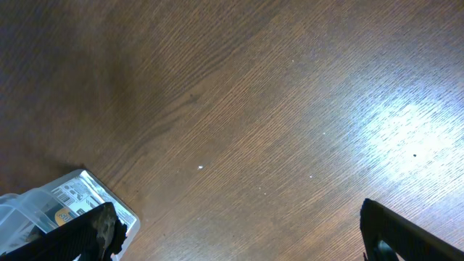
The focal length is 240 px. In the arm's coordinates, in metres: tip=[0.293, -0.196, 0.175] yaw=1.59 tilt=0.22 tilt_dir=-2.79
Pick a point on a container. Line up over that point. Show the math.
Container: pixel (36, 211)
Spot straight below the gripper: (242, 125)
Offset right in the picture: about -0.186 m
Offset up in the picture: about -0.065 m
Picture right, in the arm's axes = (cos(yaw), sin(yaw)) = (cos(1.59), sin(1.59)) = (-0.019, 1.000)
Picture up, in the arm's axes = (-sin(yaw), cos(yaw)) = (-1.000, -0.019)
Move = offset right * picture right + offset up * picture up = -0.186 * (-0.019, 1.000) + (-0.065) * (-1.000, -0.019) = (0.069, -0.185) m
Target = tip + move = (0.293, -0.196) + (0.069, -0.185) = (0.362, -0.381) m
Length of the move = sqrt(0.069^2 + (-0.185)^2) = 0.197 m
Lined up before the move (within 0.02 m)? 0.197 >= 0.02, so no
